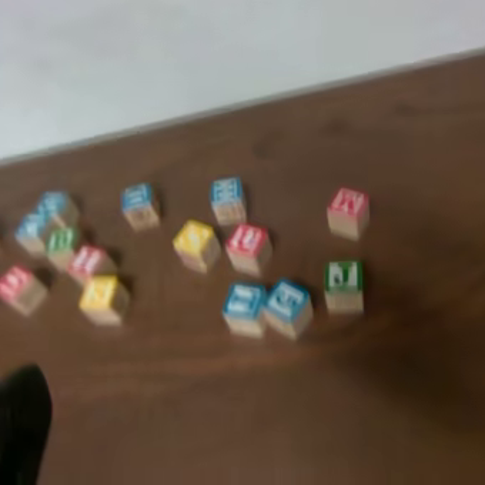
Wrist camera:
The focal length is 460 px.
Robot self-check: advance 47 centimeters in gripper direction; still short of the blue-edged block at pixel (227, 187)? Write 1 for yes and 0 for no. 0
Which way is the blue-edged block at pixel (227, 187) from the fingertips, left or right, and how far? Left: 4.7 centimeters.
